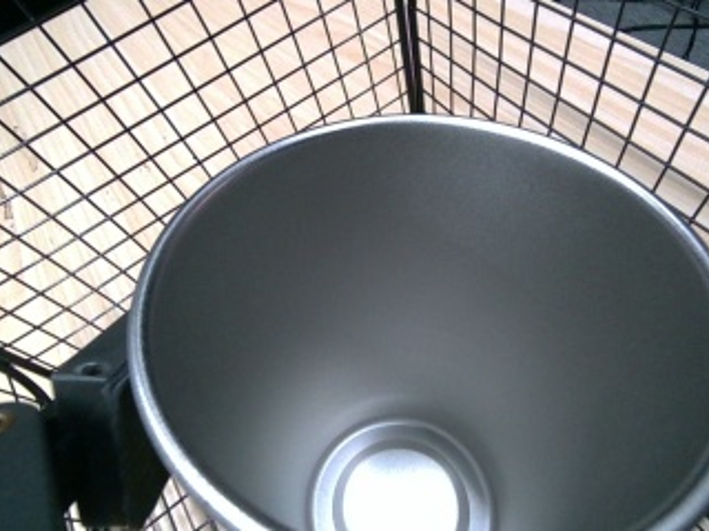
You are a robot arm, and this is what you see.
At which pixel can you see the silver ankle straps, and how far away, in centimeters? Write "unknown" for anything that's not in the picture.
unknown
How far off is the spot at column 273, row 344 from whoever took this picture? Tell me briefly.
9.5 centimetres, roughly.
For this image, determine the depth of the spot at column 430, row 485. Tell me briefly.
Roughly 11.5 centimetres.
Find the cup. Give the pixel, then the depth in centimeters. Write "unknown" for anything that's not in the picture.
column 446, row 308, 10.4 centimetres
